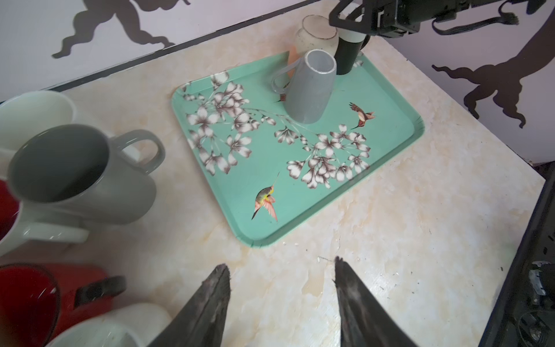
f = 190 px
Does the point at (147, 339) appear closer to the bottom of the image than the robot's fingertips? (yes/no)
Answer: Yes.
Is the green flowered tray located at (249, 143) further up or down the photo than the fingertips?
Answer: The green flowered tray located at (249, 143) is further up in the photo.
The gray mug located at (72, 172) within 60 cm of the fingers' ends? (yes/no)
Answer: yes
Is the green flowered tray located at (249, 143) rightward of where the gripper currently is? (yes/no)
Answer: no
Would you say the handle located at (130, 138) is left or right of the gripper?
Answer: Left, that's it.
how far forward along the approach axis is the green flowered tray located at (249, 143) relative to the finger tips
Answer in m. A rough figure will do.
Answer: Estimated 0.27 m.
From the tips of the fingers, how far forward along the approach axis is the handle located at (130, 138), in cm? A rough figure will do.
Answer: Close to 14 cm.
